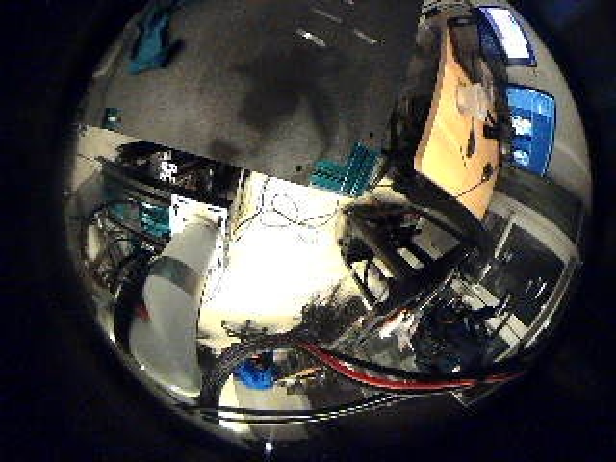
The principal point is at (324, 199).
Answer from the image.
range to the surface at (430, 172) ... 32.7 centimetres
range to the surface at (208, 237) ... 23.2 centimetres
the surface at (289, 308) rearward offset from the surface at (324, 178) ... 133.4 centimetres
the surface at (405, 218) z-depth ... 122.9 centimetres
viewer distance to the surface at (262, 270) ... 123.5 centimetres
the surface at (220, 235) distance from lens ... 26.5 centimetres
